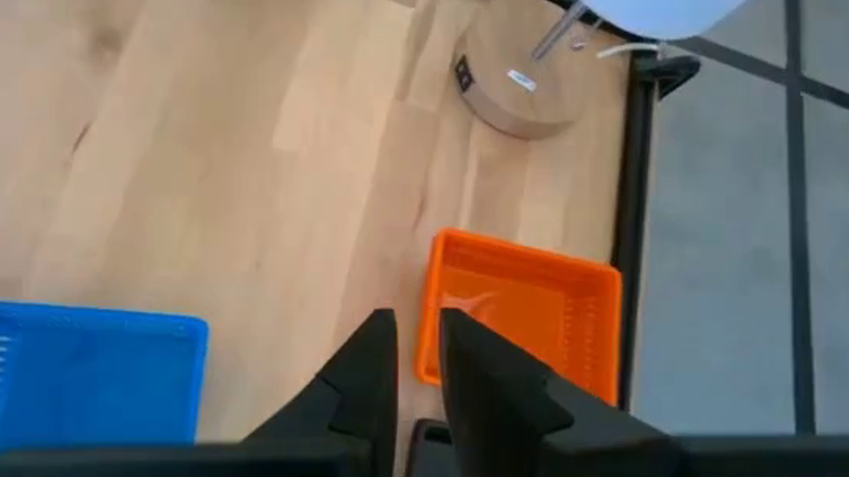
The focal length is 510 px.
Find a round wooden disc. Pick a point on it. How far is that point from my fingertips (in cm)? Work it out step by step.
Where the fingertips would meet: pixel (423, 338), depth ≈ 10.9 cm
Round wooden disc: pixel (524, 93), depth ≈ 47.7 cm
Ahead = object depth - fingertip depth = 47.7 - 10.9 = 36.8 cm
Right of the fingertips ≈ 13.2 cm
Down from the fingertips ≈ -16.9 cm
Distance = √(ahead² + right² + down²) = √(36.8² + 13.2² + (-16.9)²) = 42.6 cm
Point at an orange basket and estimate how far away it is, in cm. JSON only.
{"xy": [539, 294], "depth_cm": 45.1}
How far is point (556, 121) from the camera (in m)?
0.480
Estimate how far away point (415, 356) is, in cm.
42.2
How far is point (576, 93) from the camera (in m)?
0.495
